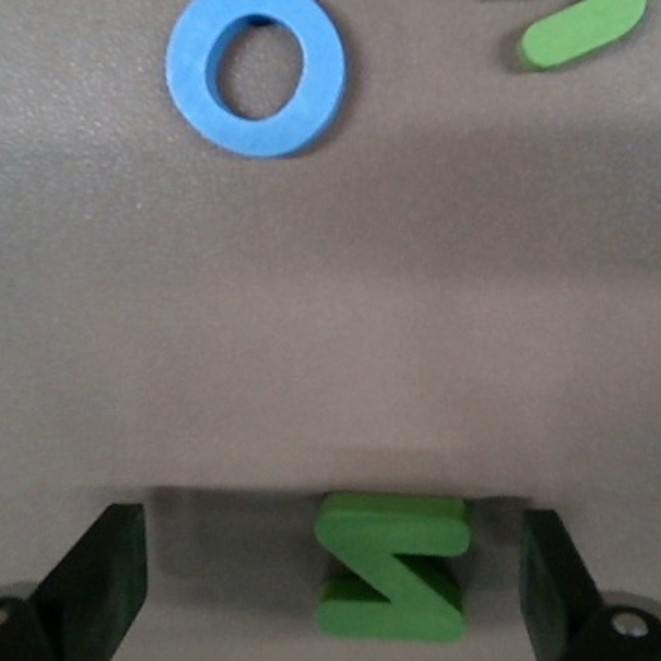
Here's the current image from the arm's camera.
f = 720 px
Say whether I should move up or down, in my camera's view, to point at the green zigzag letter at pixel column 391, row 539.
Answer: up
